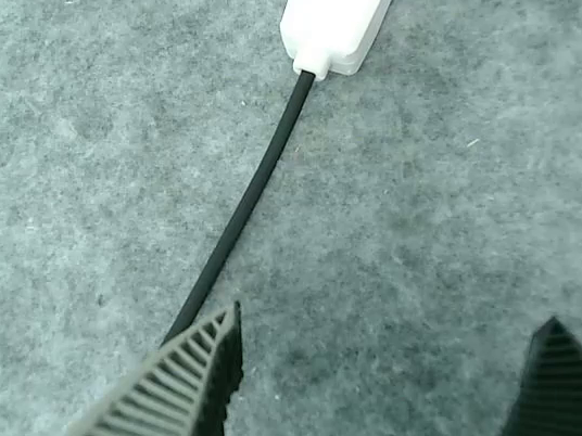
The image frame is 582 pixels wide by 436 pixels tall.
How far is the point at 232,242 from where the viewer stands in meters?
0.16

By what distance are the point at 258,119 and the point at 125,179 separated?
0.05 meters

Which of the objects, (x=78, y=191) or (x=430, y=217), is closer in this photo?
(x=430, y=217)

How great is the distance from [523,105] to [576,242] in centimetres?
4.6

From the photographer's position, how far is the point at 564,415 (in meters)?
0.08

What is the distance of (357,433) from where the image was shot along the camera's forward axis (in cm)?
13.8

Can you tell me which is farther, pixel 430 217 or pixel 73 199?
pixel 73 199

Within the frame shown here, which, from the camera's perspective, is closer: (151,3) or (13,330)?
(13,330)

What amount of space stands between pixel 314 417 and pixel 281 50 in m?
0.13

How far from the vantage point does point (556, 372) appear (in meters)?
0.09

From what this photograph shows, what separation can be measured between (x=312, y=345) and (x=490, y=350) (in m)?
0.05

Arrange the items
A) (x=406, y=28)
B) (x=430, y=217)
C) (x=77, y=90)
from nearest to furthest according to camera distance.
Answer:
(x=430, y=217), (x=406, y=28), (x=77, y=90)

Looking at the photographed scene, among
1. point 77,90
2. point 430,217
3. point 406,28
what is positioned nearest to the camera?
point 430,217

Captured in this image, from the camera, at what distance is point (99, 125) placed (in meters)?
0.19

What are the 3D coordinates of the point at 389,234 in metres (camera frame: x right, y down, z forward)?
(0.031, 0.005, 0.153)

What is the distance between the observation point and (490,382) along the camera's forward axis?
0.445 ft

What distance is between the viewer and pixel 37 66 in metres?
0.20

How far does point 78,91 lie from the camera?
193 millimetres

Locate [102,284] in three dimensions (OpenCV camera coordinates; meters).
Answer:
(-0.064, 0.023, 0.167)

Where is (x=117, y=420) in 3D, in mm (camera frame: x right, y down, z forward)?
(-28, 33, 79)

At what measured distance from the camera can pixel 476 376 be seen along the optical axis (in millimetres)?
137

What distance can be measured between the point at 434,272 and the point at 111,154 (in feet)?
0.40
